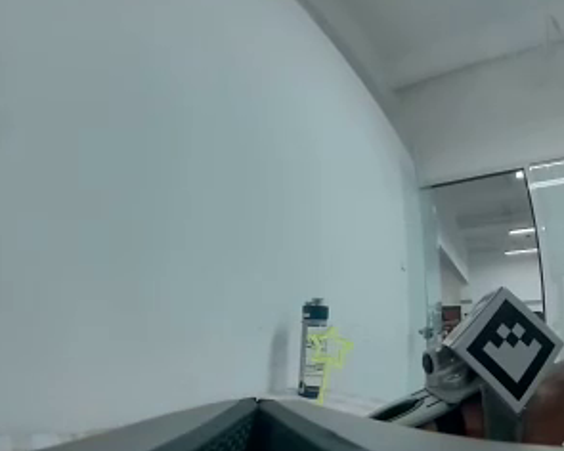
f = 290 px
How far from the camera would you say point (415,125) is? 2703 millimetres
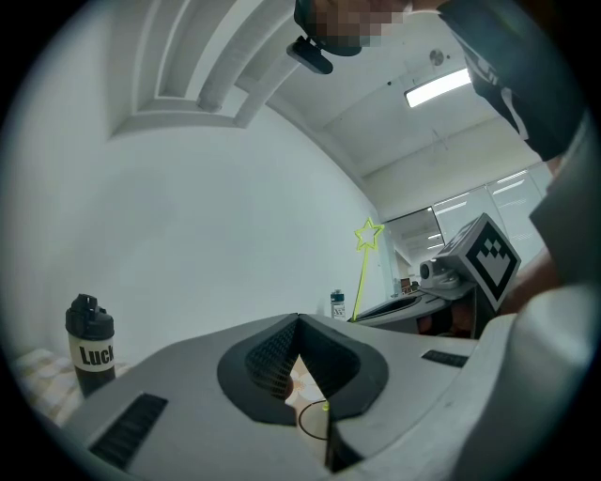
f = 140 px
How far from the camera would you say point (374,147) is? 2135 millimetres
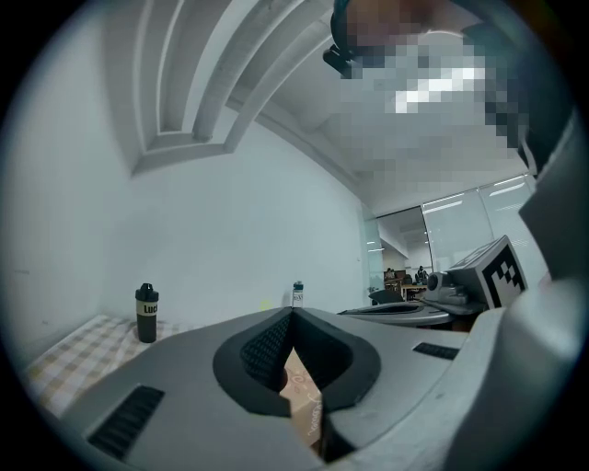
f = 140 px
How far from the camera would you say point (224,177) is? 825 millimetres
